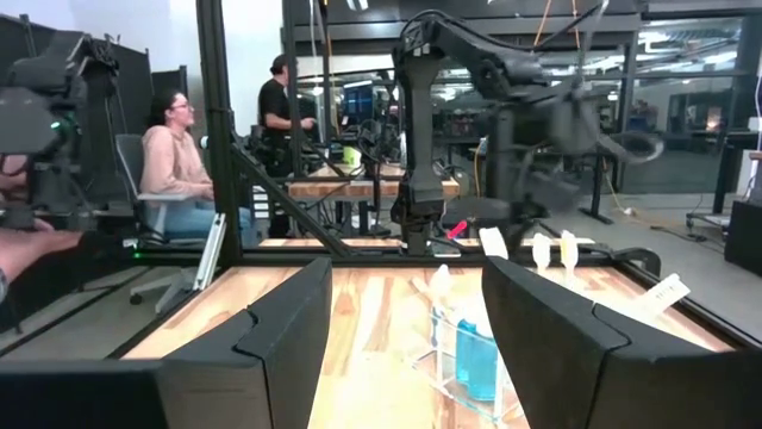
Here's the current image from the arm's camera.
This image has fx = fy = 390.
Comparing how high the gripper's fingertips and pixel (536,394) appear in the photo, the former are higher.
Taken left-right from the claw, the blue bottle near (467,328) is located 7.7 centimeters right.
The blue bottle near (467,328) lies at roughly 38.4 centimeters from the camera.
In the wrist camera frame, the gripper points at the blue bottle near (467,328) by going down.
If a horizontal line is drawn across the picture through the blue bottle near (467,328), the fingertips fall above it.
